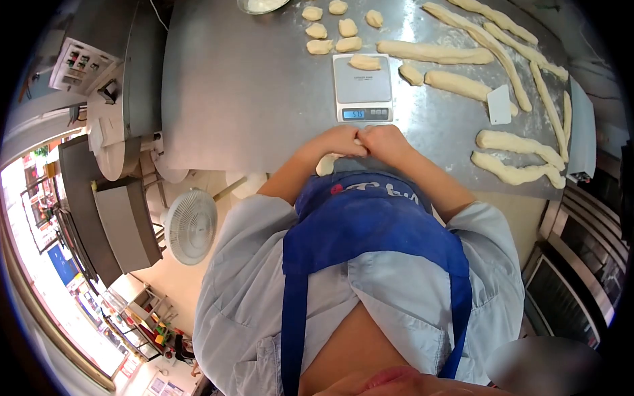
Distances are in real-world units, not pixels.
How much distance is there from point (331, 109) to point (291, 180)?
0.250 metres

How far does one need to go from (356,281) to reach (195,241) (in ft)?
2.639

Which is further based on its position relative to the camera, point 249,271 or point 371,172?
point 371,172

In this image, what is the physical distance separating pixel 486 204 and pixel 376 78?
38.7cm

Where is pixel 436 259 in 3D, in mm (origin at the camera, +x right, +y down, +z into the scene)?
(119, 62, 178)

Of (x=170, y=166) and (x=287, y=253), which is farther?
(x=170, y=166)

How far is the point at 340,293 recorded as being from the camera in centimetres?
19.1

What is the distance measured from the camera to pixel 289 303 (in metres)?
0.179

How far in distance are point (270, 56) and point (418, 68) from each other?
0.431m

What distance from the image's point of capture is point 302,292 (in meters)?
0.191

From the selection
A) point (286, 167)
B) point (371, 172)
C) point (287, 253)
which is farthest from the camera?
point (371, 172)

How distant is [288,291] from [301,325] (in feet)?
0.124

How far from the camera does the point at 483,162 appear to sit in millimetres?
474

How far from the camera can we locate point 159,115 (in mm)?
600

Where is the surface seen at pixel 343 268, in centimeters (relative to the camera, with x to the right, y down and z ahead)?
(2.8, 7.4, 21.0)

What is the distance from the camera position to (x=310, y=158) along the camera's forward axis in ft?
1.377

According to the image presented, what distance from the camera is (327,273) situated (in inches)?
8.09

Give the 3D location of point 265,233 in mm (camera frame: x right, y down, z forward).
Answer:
(-86, 60, 335)

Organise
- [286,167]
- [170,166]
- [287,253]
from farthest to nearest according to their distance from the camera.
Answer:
[170,166] > [286,167] > [287,253]

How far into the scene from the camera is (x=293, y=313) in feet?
0.567

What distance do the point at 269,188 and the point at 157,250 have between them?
4.919ft

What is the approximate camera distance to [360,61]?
0.414 m
